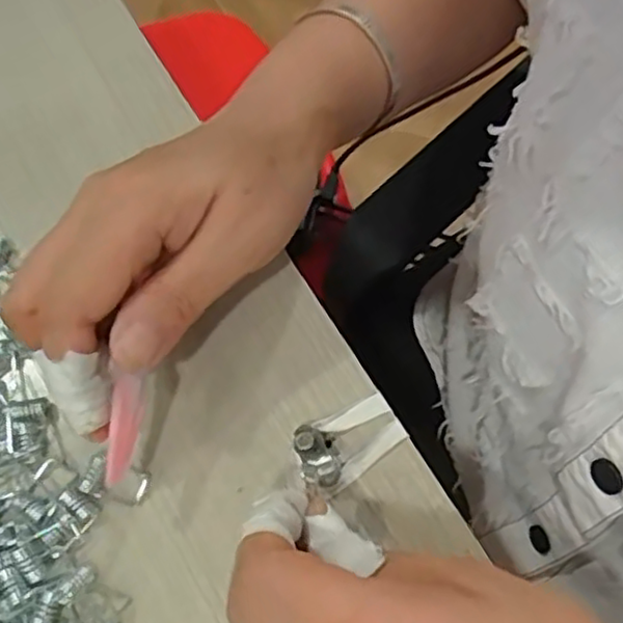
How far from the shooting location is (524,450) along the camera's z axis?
0.315 metres

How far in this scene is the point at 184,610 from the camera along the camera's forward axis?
0.241 m

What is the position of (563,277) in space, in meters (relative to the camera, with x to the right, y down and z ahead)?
(0.086, -0.011, 0.238)

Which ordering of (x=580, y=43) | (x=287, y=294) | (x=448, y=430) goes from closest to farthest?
(x=580, y=43) < (x=287, y=294) < (x=448, y=430)

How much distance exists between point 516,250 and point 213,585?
16.4cm

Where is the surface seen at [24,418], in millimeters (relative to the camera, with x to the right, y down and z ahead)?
(-105, 40, 263)

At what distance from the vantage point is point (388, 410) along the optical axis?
26.5cm

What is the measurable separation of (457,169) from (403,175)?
37 millimetres

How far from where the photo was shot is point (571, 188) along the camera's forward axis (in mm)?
228

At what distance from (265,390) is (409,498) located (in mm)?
68

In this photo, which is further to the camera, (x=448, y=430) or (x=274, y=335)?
(x=448, y=430)

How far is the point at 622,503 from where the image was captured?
0.816 ft

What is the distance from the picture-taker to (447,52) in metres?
0.355

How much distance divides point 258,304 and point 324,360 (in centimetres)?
3.4

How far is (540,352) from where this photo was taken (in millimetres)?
269

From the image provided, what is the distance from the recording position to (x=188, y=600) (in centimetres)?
24.2

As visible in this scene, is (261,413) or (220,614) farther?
(261,413)

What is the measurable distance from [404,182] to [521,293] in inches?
7.42

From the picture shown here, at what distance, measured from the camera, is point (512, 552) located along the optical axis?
349 mm

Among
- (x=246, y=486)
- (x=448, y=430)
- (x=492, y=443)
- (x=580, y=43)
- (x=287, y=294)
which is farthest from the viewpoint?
(x=448, y=430)

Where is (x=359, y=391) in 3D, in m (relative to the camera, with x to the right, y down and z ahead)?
(0.019, 0.031, 0.269)

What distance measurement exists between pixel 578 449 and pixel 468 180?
200mm

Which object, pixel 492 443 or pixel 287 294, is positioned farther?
pixel 492 443
